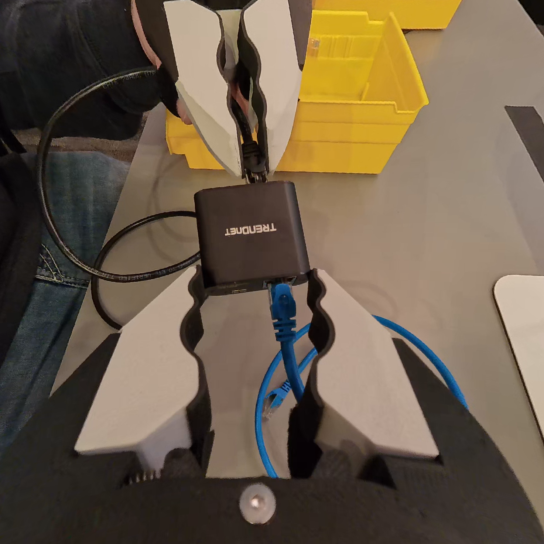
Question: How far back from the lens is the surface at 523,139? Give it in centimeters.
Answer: Around 49.6 centimeters

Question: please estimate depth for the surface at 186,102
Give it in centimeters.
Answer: Around 16.0 centimeters

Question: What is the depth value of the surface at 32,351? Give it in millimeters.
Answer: Around 292 millimeters

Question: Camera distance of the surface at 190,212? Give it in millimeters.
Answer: Around 371 millimeters

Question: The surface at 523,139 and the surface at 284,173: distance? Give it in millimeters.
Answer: Around 374 millimeters

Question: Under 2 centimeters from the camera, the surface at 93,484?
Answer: No

